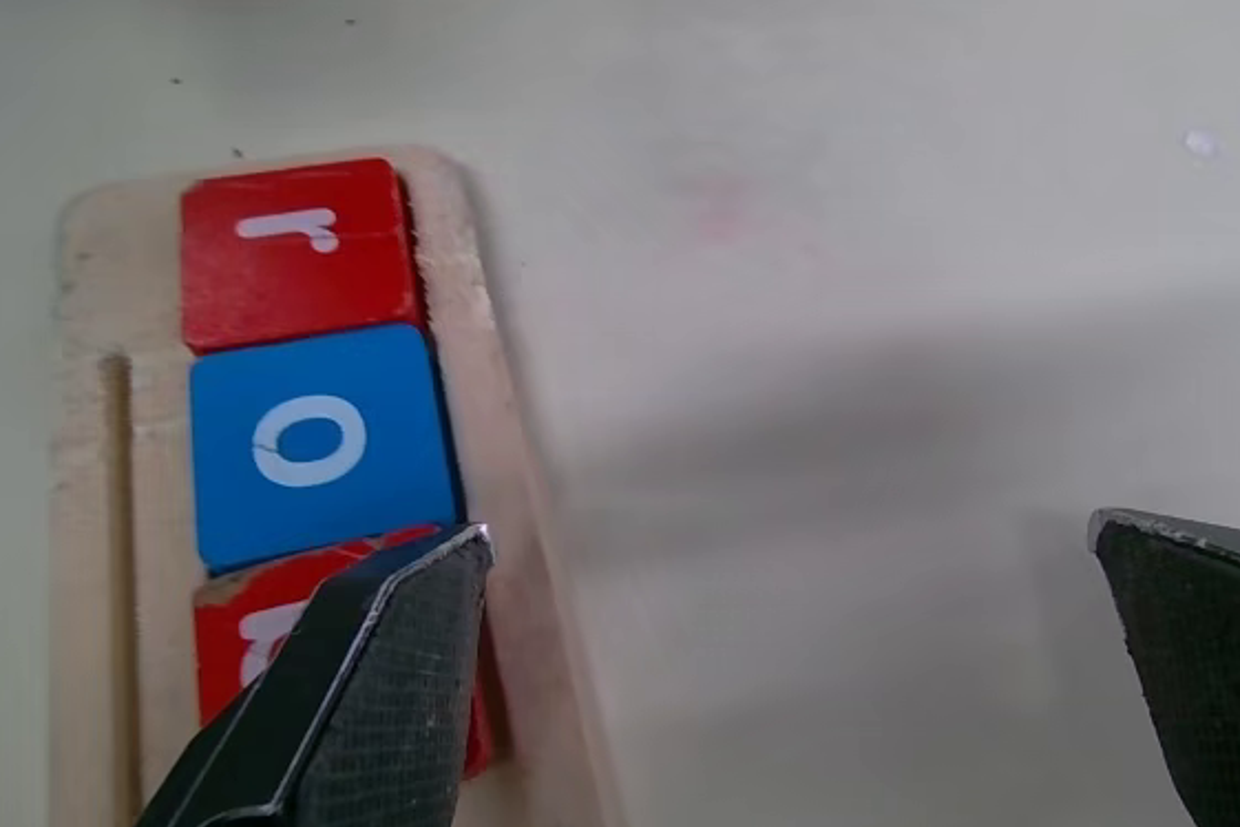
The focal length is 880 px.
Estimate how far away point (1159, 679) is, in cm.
9.0
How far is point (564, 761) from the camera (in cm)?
10.3
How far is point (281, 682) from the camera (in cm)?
6.5
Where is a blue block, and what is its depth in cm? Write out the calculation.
Position in the image: (317, 432)
Edge pixels: (193, 466), (442, 425)
Size in pixels = sqrt((442 - 193)^2 + (466 - 425)^2) = 252 px
Real size ≈ 3.0 cm
Distance = focal length * real size / size in pixels = 880 * 3.0 / 252 = 10.5 cm
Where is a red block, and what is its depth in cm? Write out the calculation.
Position in the image: (297, 253)
Edge pixels: (181, 269), (407, 238)
Size in pixels = sqrt((407 - 181)^2 + (269 - 238)^2) = 228 px
Real size ≈ 3.0 cm
Distance = focal length * real size / size in pixels = 880 * 3.0 / 228 = 11.6 cm
